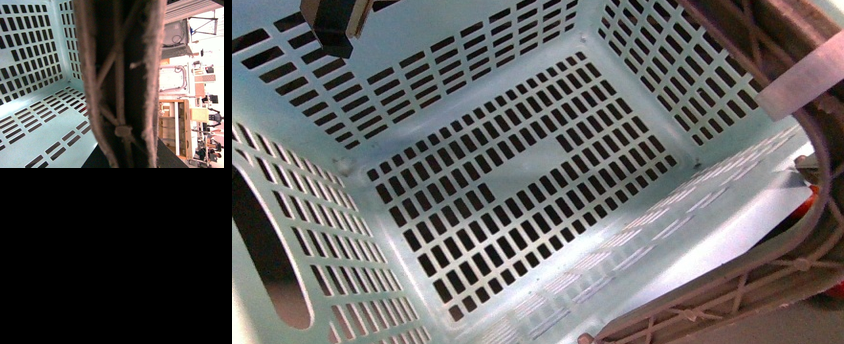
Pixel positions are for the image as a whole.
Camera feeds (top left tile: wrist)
[request] Find the depth of pixel x=55, y=10. (in centimetres) No need to be exact.
[reply] 28 cm
[request] Which one is more in the foreground, pixel x=10, y=21 or pixel x=199, y=144?
[reply] pixel x=199, y=144
[request] How far away does pixel x=35, y=7 sit from the point where this was shot, in centimetres? No need to be exact.
[reply] 27 cm
[request] Need to know the nearer one: pixel x=4, y=90 or pixel x=73, y=140.
[reply] pixel x=73, y=140
[request] Depth estimate for pixel x=70, y=124, please. (in centimetres) No need to be exact.
[reply] 25 cm
[request] how far pixel x=73, y=140 from pixel x=4, y=90
(in centimetres) No need to be exact.
[reply] 17 cm
